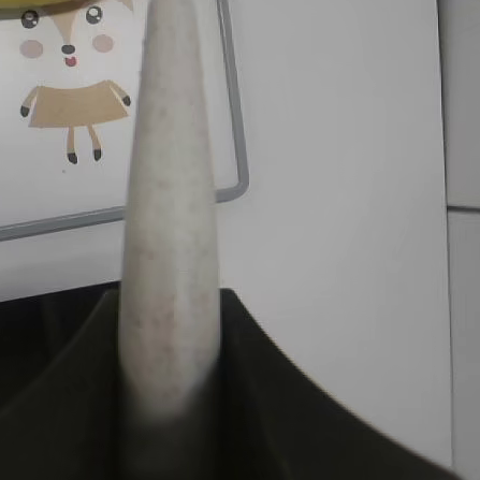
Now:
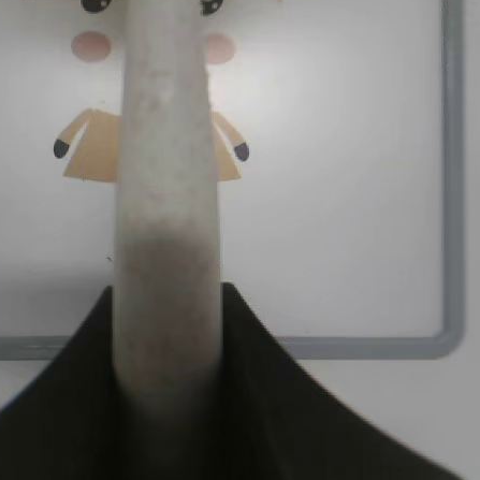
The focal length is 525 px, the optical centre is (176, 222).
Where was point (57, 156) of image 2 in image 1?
[23, 115]
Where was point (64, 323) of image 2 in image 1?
[44, 211]
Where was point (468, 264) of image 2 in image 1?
[250, 146]
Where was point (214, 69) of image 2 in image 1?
[103, 55]
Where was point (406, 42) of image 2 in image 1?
[201, 32]
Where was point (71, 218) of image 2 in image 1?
[37, 150]
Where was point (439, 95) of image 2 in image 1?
[222, 58]
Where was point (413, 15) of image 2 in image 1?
[203, 17]
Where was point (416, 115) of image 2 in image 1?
[212, 70]
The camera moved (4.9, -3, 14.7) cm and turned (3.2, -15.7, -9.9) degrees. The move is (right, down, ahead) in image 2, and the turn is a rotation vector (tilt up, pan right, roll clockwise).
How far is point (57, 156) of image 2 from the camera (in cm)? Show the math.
Same point in image 1: (23, 115)
Lens distortion: small
Corrected for the turn = (23, 115) rotated by (-3.2, 15.7, 9.9) degrees = (188, 137)
Disparity in x = 188 - 57 = 131 px
Pixels from centre = 188 - 176 = 12 px
Depth = (focal length × move right - pixels from centre × move ahead) / disparity = (525 × 4.9 - 12 × 14.7) / 131 = (2572.5 - 176.4) / 131 = 2396.1 / 131 = 18.3 cm
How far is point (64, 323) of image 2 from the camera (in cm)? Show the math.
Same point in image 1: (44, 211)
Lens distortion: small
Corrected for the turn = (44, 211) rotated by (-3.2, 15.7, 9.9) degrees = (191, 231)
Disparity in x = 191 - 64 = 127 px
Pixels from centre = 191 - 176 = 15 px
Depth = (focal length × move right - pixels from centre × move ahead) / disparity = (525 × 4.9 - 15 × 14.7) / 127 = (2572.5 - 220.5) / 127 = 2352 / 127 = 18.5 cm
